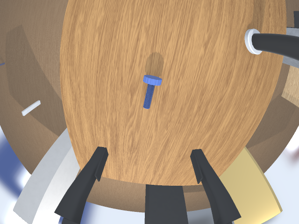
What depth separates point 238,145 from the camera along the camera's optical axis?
1.494ft

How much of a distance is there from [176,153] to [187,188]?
2332mm

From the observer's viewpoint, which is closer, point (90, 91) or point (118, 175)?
point (90, 91)

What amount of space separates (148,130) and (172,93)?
0.154 m

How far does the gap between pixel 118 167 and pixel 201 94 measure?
48.5 cm

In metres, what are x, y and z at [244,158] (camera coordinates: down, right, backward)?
(0.535, 1.104, -0.986)

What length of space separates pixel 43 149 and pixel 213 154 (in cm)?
277.3

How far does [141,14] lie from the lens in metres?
0.234

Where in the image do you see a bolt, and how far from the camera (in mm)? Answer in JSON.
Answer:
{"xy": [150, 88], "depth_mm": 303}

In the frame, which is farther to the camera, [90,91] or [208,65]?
[90,91]

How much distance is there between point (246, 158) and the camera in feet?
3.157

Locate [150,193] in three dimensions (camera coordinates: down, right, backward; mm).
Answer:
(1198, 10, -1440)

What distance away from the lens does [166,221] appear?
1070mm

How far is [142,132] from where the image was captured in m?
0.410

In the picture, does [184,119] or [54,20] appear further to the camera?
[54,20]

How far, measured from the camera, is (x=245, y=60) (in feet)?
0.904

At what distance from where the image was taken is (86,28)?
9.65 inches

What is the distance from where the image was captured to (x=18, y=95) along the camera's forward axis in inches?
42.65
